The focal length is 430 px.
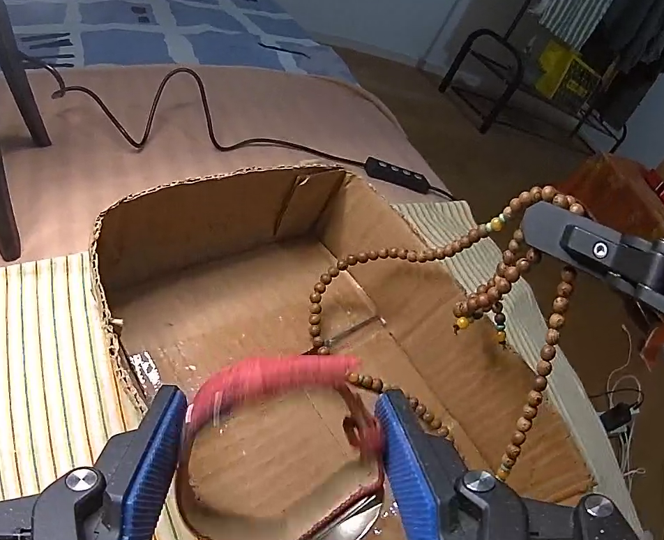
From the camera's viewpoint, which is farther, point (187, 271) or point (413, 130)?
point (413, 130)

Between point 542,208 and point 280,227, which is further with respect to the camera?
point 280,227

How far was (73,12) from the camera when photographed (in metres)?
0.46

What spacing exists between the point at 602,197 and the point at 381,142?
1.26 m

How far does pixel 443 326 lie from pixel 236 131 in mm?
247

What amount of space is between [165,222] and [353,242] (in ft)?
0.41

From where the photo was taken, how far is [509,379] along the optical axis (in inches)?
8.86

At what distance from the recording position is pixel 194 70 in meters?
0.41

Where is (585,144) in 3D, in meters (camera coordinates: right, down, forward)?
(1.835, -0.897, 2.607)

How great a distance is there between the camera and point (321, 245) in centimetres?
29.5

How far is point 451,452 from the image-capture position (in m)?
0.09

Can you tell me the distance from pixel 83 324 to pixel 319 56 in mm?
555

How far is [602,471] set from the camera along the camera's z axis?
28.9 centimetres

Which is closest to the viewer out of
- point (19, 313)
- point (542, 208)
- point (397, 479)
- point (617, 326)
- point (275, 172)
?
point (397, 479)

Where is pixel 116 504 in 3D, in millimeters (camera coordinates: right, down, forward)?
(-39, 44, 64)

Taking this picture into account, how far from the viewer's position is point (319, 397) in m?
0.12

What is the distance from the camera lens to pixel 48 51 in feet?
1.22

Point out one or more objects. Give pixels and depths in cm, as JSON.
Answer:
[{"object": "red-strapped watch", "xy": [277, 371], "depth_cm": 10.9}, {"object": "brown cardboard box", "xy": [207, 216], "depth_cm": 22.3}]
